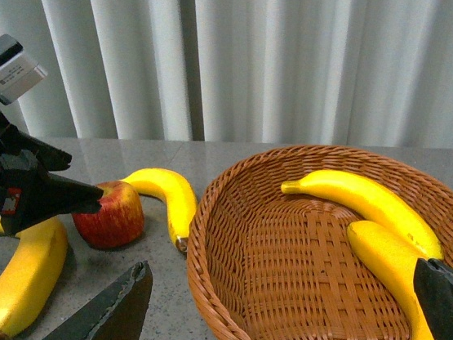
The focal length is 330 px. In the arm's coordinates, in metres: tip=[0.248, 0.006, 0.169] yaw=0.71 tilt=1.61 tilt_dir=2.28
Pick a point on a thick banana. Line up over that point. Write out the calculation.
Thick banana: at (365, 195)
Spot straight below the gripper: below the image
Gap right in the image ≈ 0.122 m
Gap up in the image ≈ 0.245 m
Image right, in the arm's axes = (cos(yaw), sin(yaw)) = (cos(0.71), sin(0.71)) = (0.758, 0.652)
Image up, in the arm's axes = (-sin(yaw), cos(yaw)) = (-0.652, 0.758)
Move = gap right × image right + gap up × image up = 0.122 × (0.758, 0.652) + 0.245 × (-0.652, 0.758) = (-0.067, 0.265) m
Goal = tip + move = (0.248, 0.006) + (-0.067, 0.265) = (0.181, 0.271) m
Length of the move = √((-0.067)² + 0.265²) = 0.273 m
Lined up already (within 0.02 m)? 0.273 ≥ 0.02, so no
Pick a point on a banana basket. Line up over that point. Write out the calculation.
Banana basket: at (301, 314)
Spot straight below the gripper: below the image
Gap right in the image ≈ 0.033 m
Gap up in the image ≈ 0.112 m
Image right, in the arm's axes = (cos(yaw), sin(yaw)) = (cos(0.71), sin(0.71)) = (0.758, 0.652)
Image up, in the arm's axes = (-sin(yaw), cos(yaw)) = (-0.652, 0.758)
Move = gap right × image right + gap up × image up = 0.033 × (0.758, 0.652) + 0.112 × (-0.652, 0.758) = (-0.048, 0.106) m
Goal = tip + move = (0.248, 0.006) + (-0.048, 0.106) = (0.200, 0.112) m
Length of the move = √((-0.048)² + 0.106²) = 0.116 m
Lined up already (within 0.02 m)? 0.116 ≥ 0.02, so no
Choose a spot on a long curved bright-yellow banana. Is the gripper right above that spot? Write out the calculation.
Long curved bright-yellow banana: at (390, 257)
Spot straight below the gripper: below the image
Gap right in the image ≈ 0.112 m
Gap up in the image ≈ 0.142 m
Image right, in the arm's axes = (cos(yaw), sin(yaw)) = (cos(0.71), sin(0.71)) = (0.758, 0.652)
Image up, in the arm's axes = (-sin(yaw), cos(yaw)) = (-0.652, 0.758)
Move = gap right × image right + gap up × image up = 0.112 × (0.758, 0.652) + 0.142 × (-0.652, 0.758) = (-0.008, 0.181) m
Goal = tip + move = (0.248, 0.006) + (-0.008, 0.181) = (0.240, 0.187) m
Length of the move = √((-0.008)² + 0.181²) = 0.181 m
Lined up (within 0.02 m)? 0.181 ≥ 0.02, so no
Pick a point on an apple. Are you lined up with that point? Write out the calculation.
Apple: at (118, 223)
Spot straight below the gripper: below the image
Gap right in the image ≈ -0.144 m
Gap up in the image ≈ 0.204 m
Image right, in the arm's axes = (cos(yaw), sin(yaw)) = (cos(0.71), sin(0.71)) = (0.758, 0.652)
Image up, in the arm's axes = (-sin(yaw), cos(yaw)) = (-0.652, 0.758)
Move = gap right × image right + gap up × image up = -0.144 × (0.758, 0.652) + 0.204 × (-0.652, 0.758) = (-0.242, 0.061) m
Goal = tip + move = (0.248, 0.006) + (-0.242, 0.061) = (0.006, 0.067) m
Length of the move = √((-0.242)² + 0.061²) = 0.250 m
Lined up (within 0.02 m)? 0.250 ≥ 0.02, so no
